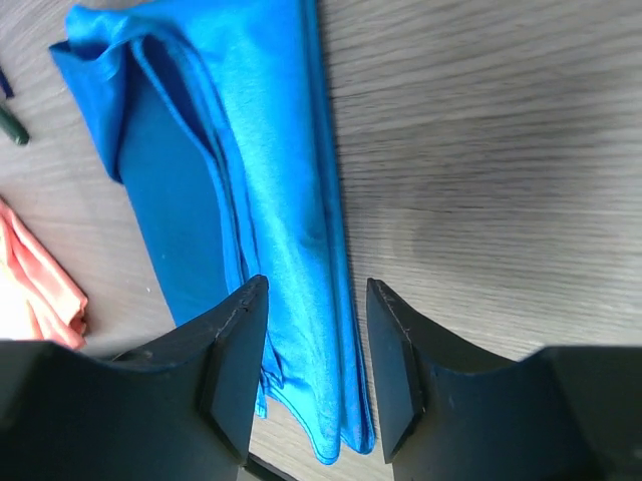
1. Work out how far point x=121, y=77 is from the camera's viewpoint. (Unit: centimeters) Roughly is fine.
16cm
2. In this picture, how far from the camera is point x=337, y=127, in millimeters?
151mm
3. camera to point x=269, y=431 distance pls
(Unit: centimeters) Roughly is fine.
32cm
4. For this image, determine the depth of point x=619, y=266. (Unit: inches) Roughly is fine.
5in
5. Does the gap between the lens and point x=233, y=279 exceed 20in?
no
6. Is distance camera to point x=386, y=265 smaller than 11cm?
no
